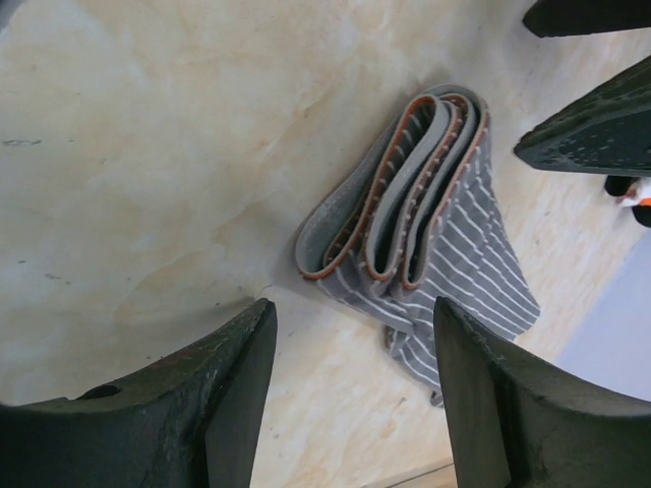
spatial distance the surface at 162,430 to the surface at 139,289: 6.4 cm
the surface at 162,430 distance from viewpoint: 6.6 cm
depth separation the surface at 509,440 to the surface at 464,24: 8.3 cm
